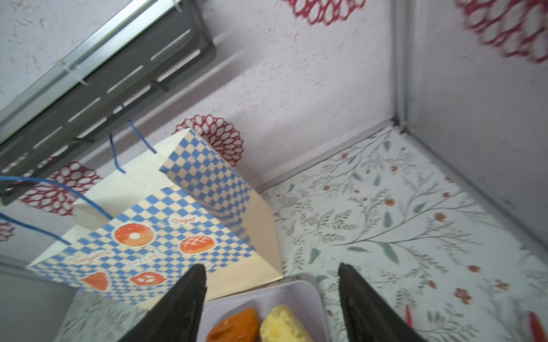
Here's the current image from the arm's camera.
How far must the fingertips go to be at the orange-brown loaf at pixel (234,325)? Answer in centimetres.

Approx. 33.2 centimetres.

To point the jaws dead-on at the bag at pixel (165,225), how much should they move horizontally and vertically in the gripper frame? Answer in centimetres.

13.6 centimetres left, 8.9 centimetres down.

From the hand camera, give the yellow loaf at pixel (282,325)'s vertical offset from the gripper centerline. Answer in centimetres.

23.8 centimetres down.

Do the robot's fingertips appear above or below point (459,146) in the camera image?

Below.

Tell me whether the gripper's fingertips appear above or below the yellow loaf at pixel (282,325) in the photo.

Above.

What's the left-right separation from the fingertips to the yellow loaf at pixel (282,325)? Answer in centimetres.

1.7 centimetres right.

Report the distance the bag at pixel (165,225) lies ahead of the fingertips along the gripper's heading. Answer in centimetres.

Approx. 13.0 centimetres.

